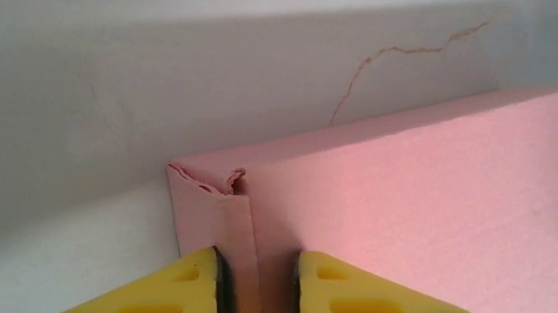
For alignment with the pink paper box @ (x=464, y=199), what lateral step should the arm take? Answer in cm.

right 5.5 cm

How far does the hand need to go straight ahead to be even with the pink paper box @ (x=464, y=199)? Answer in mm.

23 mm

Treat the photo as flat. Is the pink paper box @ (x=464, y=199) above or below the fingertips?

above

